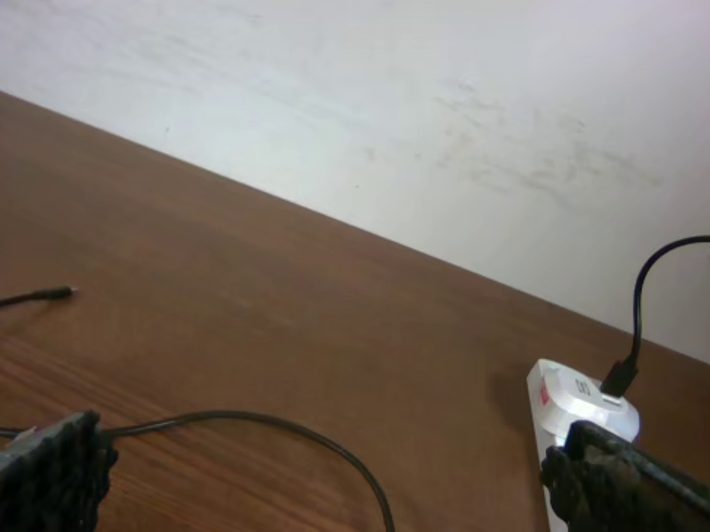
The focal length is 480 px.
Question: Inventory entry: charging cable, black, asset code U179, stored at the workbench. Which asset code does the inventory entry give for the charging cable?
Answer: The inventory entry gives the asset code U179.

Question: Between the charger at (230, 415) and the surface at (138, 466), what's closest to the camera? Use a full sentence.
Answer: Of the charger at (230, 415) and the surface at (138, 466), nearest the camera position is the surface at (138, 466).

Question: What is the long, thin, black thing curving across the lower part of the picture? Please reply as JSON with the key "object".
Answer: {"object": "cable"}

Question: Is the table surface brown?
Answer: Yes, it's brown.

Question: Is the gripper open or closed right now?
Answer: The gripper is open, with its two dark fingers wide apart.

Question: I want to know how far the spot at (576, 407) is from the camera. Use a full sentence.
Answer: Looking through the camera, the spot at (576, 407) is about 34.8 cm away.

